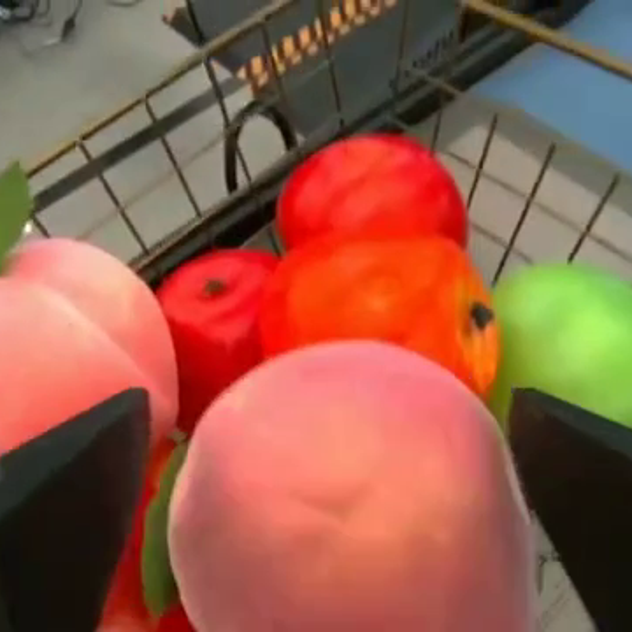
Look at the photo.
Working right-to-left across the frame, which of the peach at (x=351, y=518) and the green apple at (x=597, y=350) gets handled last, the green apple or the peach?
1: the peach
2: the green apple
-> 1
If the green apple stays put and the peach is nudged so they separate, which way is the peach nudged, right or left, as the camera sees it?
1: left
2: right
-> 1
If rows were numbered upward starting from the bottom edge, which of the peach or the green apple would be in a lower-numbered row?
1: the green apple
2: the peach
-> 2
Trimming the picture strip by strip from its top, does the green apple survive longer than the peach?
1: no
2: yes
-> 1
